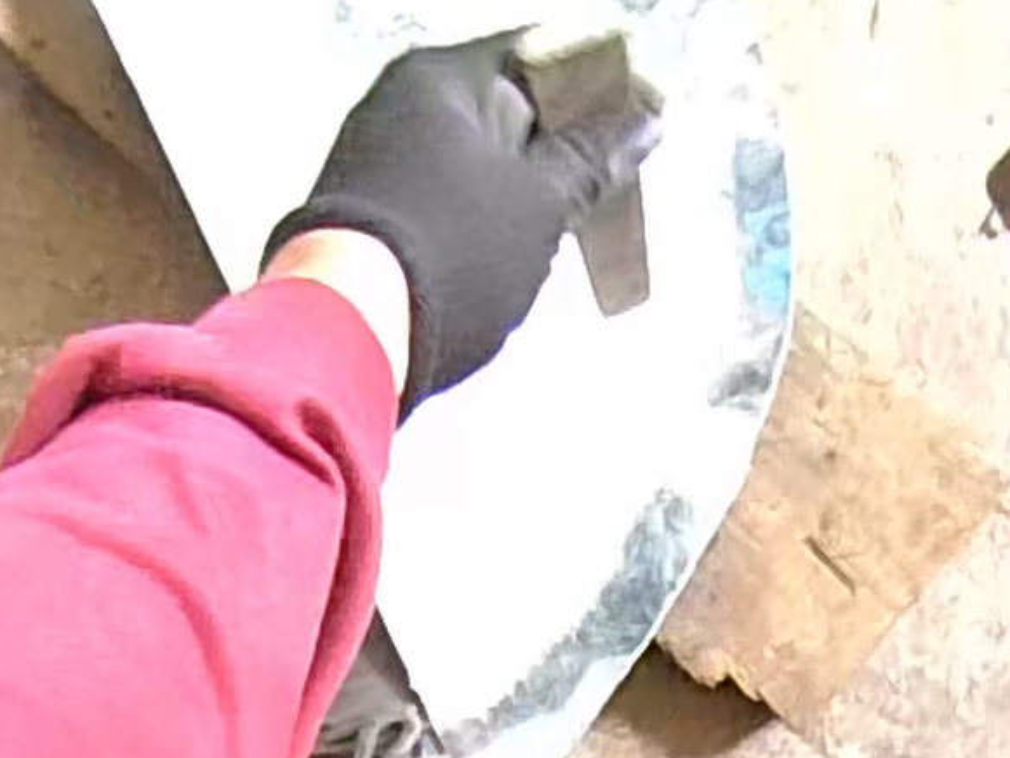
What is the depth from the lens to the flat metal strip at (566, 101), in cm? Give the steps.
Edges: (534, 32), (635, 307)
True size across the line of sight ~ 10.4 cm
Apparent size = sqrt((635 - 534)**2 + (307 - 32)**2) = 293 px
Focal length ~ 1310 px
Depth = focal length * true size / apparent size = 1310 * 10.4 / 293 = 46.5 cm
